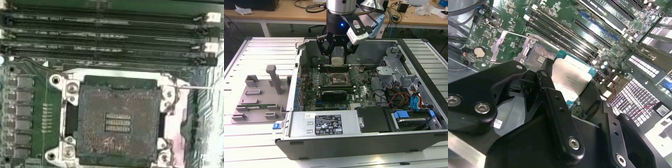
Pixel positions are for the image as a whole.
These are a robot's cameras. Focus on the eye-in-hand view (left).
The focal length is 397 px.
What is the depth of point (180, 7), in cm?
28.7
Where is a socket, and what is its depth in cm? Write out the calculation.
Location: (115, 121)
Edges: (58, 118), (180, 125)
Size in the image = sqrt((180 - 58)^2 + (125 - 118)^2) = 122 px
Physical size ≈ 8.8 cm
Distance = focal length * physical size / size in the image = 397 * 8.8 / 122 = 28.6 cm
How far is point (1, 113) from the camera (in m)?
0.291
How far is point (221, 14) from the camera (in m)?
0.290
